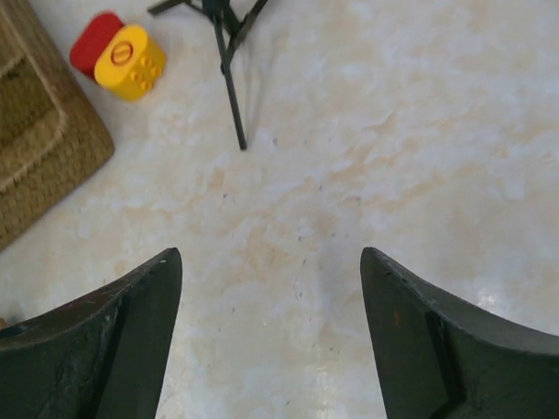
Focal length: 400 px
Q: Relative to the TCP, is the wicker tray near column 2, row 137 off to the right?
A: No.
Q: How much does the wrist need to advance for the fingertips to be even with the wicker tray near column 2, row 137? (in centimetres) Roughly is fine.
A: Something like 22 centimetres.
